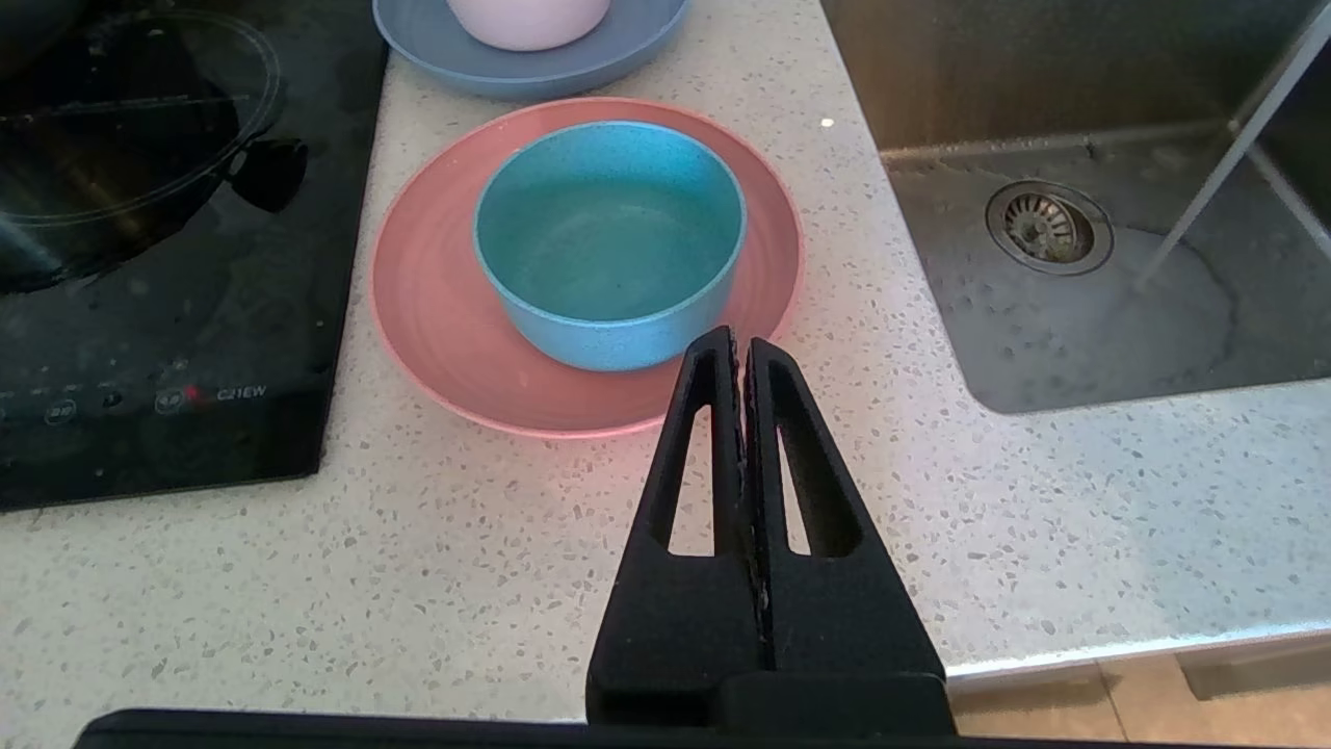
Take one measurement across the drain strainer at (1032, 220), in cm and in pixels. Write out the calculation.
True span ≈ 11.0 cm
Opposite edges: (989, 203), (1108, 251)
Apparent span = √((1108 - 989)² + (251 - 203)²) = 128 px
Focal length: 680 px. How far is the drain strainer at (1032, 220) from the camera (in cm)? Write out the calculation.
Depth = focal length × true span / apparent span = 680 × 11.0 / 128 = 58.4 cm
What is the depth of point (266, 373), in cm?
30.6
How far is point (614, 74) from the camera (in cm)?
37.6
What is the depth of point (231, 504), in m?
0.288
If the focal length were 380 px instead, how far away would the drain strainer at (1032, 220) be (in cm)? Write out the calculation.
Depth = focal length × true span / apparent span = 380 × 11.0 / 128 = 32.7 cm
